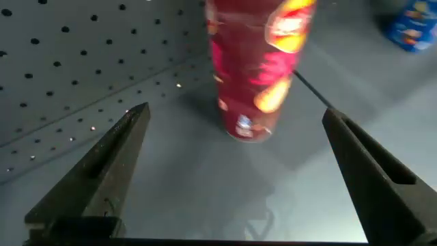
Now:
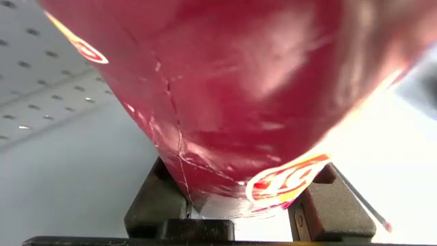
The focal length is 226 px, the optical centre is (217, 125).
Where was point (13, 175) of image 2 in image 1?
hidden
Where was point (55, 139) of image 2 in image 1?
hidden
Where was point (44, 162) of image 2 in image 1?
hidden
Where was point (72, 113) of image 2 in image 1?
hidden
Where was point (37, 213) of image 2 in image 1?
hidden
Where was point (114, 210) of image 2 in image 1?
[182, 209]
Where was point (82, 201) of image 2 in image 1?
[152, 200]
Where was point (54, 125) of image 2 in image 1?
hidden
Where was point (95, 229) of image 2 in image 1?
[166, 227]
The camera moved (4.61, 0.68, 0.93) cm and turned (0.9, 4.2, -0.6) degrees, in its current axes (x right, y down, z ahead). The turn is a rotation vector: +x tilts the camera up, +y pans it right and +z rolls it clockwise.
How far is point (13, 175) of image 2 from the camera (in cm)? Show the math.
In image 1: hidden, so can't triangulate
Estimated depth ≈ 23.1 cm
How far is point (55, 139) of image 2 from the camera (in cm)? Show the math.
In image 1: hidden, so can't triangulate
Estimated depth ≈ 25.2 cm
